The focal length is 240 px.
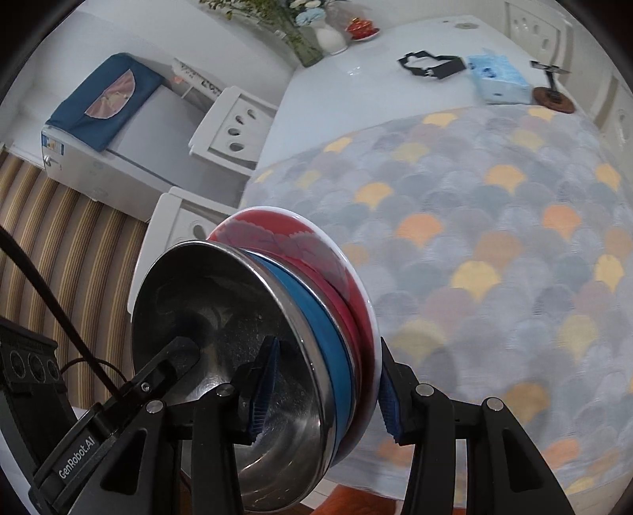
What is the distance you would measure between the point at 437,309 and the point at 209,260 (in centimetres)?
23.0

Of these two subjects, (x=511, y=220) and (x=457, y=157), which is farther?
(x=457, y=157)

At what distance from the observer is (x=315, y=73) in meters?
0.68

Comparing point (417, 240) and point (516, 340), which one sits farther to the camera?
point (417, 240)

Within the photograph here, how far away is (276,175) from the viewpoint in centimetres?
50.1

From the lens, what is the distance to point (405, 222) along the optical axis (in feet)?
0.98

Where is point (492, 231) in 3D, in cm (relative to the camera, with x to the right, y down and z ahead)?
(20.2, -3.5, 22.8)

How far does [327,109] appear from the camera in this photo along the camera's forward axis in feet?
1.73

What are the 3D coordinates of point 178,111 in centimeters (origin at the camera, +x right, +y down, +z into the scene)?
(-68.8, -75.5, 93.1)

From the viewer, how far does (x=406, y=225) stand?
0.971ft

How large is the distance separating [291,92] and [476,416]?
3.024 ft

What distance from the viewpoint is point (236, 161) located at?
677mm

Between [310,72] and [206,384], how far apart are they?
0.96 meters

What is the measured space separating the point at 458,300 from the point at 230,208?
0.60 meters

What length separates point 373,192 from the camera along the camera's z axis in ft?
1.13

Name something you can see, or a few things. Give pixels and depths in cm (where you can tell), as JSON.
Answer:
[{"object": "small stand", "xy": [552, 95]}, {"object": "tissue pack", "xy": [496, 77]}, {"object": "steel bowl", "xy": [205, 316], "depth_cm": 13.2}]

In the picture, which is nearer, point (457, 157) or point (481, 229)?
point (481, 229)

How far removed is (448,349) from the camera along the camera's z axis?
216 millimetres
